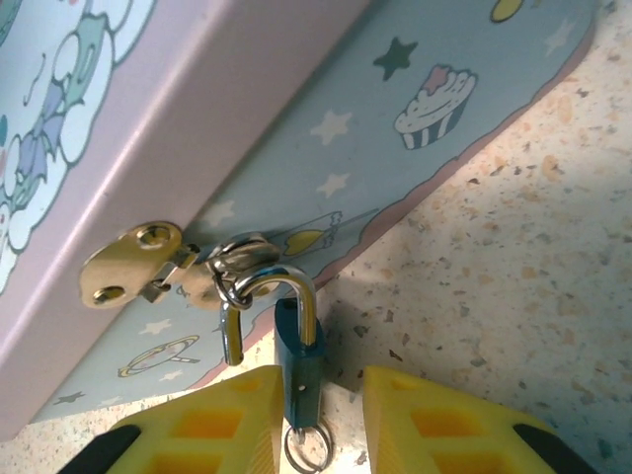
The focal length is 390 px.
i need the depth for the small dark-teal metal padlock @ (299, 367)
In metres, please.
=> Estimated at 0.092 m.
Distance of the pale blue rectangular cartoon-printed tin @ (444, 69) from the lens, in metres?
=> Close to 0.065 m.
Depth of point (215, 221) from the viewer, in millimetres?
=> Estimated at 68 mm.
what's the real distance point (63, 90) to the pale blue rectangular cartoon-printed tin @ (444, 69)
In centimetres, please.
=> It's about 6.3 cm.
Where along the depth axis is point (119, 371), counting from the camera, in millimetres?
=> Looks like 100 mm.
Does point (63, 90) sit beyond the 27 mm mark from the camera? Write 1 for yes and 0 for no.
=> 1
